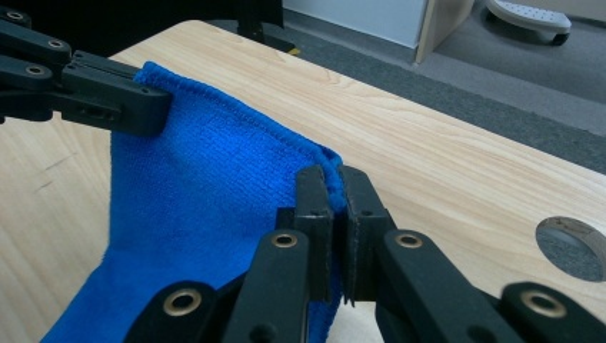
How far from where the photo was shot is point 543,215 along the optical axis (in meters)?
0.24

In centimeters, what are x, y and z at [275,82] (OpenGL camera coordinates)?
(-3.2, 10.5, -36.8)

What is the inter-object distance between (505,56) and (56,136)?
1618mm

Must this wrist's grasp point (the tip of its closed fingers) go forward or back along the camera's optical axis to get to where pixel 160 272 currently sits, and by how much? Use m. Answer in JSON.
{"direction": "forward", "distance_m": 0.043}

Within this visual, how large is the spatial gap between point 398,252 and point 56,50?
0.15 meters

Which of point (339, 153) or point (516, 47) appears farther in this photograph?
point (516, 47)

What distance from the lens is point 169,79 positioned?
135mm

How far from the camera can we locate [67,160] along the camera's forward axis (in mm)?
305

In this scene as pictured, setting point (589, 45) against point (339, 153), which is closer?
point (339, 153)

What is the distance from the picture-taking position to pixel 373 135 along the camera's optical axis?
30.2 centimetres

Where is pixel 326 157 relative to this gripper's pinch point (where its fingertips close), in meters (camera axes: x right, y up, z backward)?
(0.000, 0.011, -0.004)

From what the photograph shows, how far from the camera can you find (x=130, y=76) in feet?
0.46

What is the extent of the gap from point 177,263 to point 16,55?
111 millimetres

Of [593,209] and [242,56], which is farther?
[242,56]

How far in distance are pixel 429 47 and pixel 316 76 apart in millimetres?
1225

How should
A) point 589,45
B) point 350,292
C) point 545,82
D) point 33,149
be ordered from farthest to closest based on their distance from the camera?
1. point 589,45
2. point 545,82
3. point 33,149
4. point 350,292

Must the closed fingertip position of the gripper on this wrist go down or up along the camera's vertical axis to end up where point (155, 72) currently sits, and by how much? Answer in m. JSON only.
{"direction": "up", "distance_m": 0.050}

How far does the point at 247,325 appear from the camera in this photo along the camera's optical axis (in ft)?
0.16

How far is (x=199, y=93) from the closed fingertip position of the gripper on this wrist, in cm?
6.6

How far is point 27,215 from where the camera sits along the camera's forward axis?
0.871ft

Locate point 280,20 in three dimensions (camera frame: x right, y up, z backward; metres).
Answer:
(-0.099, 0.693, -1.427)

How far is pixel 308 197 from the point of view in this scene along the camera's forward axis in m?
0.09

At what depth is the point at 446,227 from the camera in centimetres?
23.4

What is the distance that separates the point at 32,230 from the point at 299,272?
297mm

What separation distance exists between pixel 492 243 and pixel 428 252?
19.6 centimetres

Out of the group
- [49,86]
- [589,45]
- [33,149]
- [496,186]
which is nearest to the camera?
[49,86]

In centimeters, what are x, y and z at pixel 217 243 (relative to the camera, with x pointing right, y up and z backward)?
(-3.8, -3.3, -14.1)
